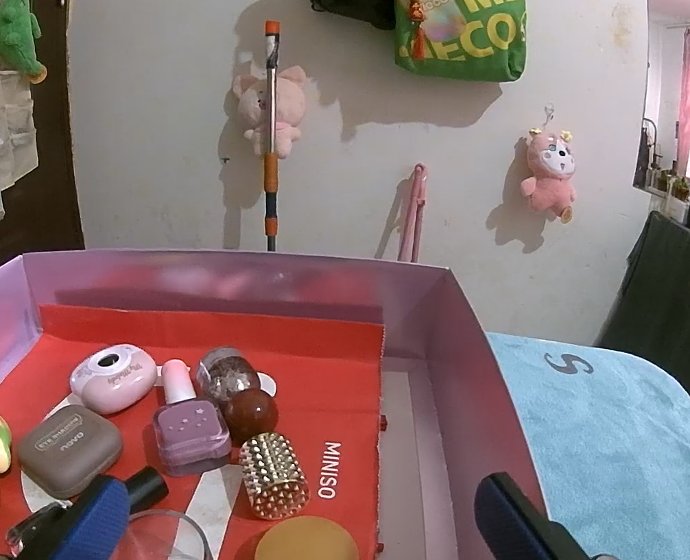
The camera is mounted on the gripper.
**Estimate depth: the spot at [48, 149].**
99.3 centimeters

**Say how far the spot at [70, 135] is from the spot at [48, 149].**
11.7 centimeters

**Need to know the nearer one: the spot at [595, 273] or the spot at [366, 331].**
the spot at [366, 331]

